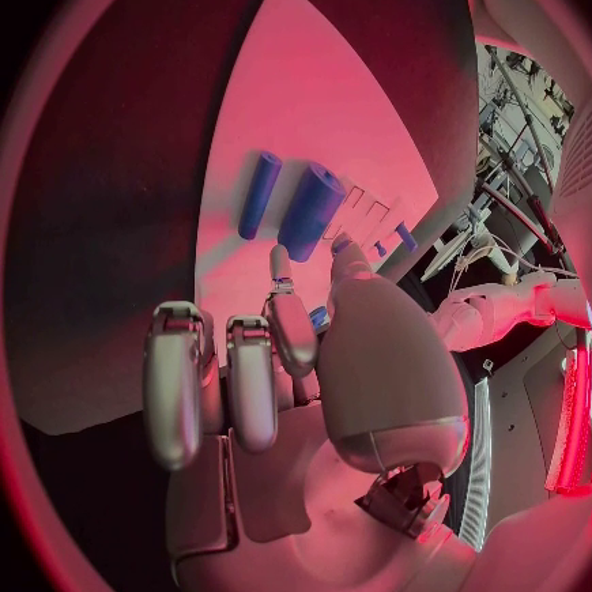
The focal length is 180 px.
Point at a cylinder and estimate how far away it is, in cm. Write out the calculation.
Location: (319, 195)
Endpoints: (292, 203), (327, 224)
Size in the image = sqrt((327 - 292)^2 + (224 - 203)^2) = 41 px
Physical size ≈ 2.9 cm
Distance = focal length * physical size / size in the image = 180 * 2.9 / 41 = 12.7 cm
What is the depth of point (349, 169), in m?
0.148
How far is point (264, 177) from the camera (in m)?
0.102
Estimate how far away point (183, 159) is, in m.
0.075
